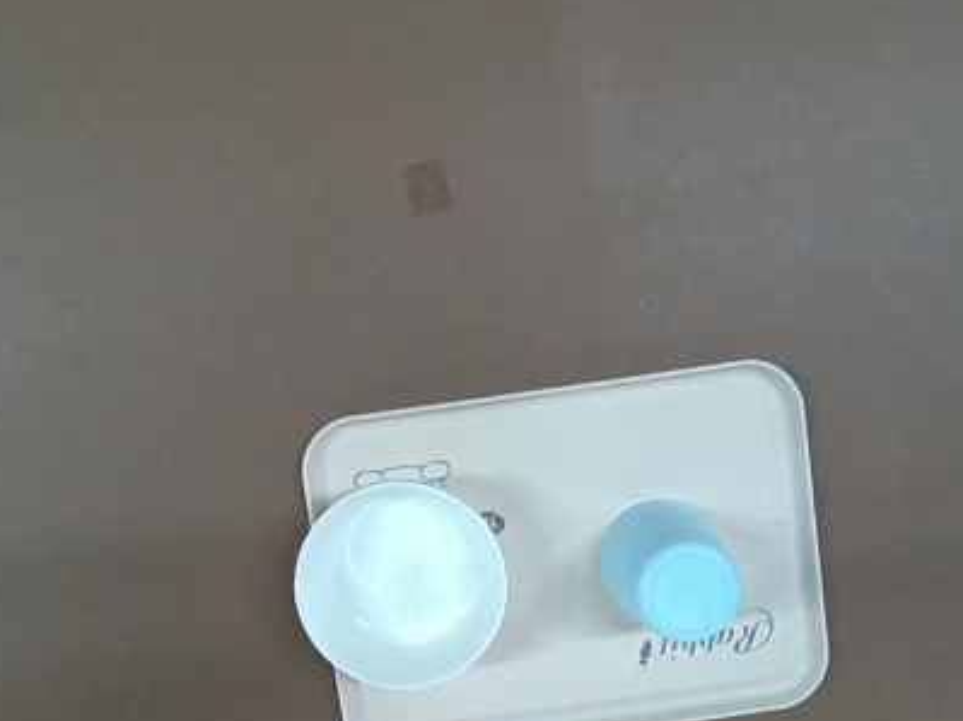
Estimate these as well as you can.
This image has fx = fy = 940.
**What depth does the camera see the tray located at (x=761, y=425) at?
[A] 22.5 inches
[B] 37.0 inches
[C] 13.7 inches**
A

**Width of the white bowl located at (x=401, y=584) greater than 9 inches?
[A] No
[B] Yes**
A

**In three-dimensional space, how far apart are the white bowl located at (x=401, y=584) and the tray located at (x=761, y=425)?
[A] 20.0 inches
[B] 9.5 inches**
B

